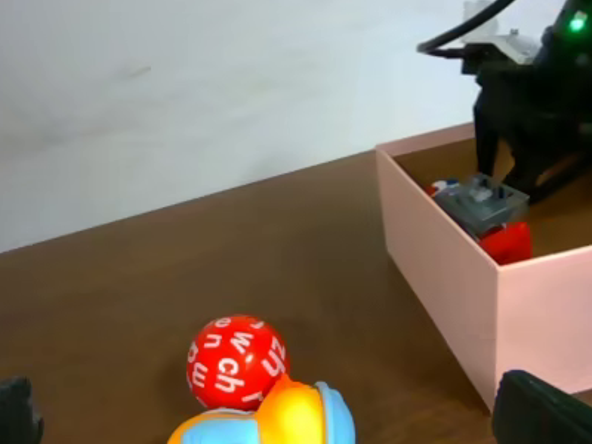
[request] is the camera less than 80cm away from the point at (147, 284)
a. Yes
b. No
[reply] a
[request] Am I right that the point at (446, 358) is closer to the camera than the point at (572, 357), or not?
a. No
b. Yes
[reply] a
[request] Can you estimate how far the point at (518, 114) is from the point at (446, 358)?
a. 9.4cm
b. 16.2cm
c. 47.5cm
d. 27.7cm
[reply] b
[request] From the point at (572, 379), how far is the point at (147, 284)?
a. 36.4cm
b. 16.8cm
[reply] a
